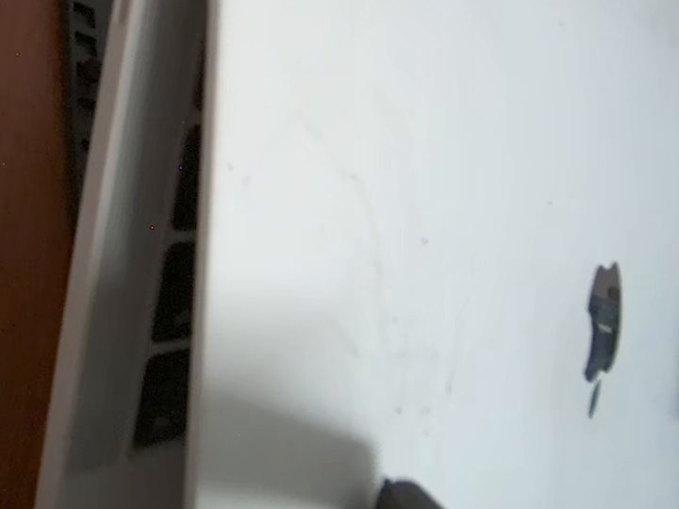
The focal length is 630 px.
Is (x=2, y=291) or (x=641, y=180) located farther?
(x=641, y=180)

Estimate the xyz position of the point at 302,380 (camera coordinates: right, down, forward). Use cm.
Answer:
(-0.6, 1.6, 9.4)

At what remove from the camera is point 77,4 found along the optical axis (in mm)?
198

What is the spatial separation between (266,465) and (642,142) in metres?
0.18

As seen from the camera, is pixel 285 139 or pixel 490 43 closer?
pixel 285 139

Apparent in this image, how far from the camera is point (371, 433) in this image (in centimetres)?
11.0

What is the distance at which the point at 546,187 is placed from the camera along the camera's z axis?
166 millimetres

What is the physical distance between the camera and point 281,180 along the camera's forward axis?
0.09m

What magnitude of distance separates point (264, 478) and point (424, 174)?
5.5cm

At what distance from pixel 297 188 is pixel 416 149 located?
0.03m

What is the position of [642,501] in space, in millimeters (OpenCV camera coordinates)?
(91, 72, 266)

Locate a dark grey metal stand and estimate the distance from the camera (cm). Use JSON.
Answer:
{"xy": [82, 24], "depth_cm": 19.8}

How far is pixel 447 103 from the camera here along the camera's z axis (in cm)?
12.2

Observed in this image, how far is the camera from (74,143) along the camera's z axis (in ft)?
0.62

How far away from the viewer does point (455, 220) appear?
12.9cm

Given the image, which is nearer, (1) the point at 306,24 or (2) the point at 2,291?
(1) the point at 306,24

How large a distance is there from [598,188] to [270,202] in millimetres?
134

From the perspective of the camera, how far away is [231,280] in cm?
8.1
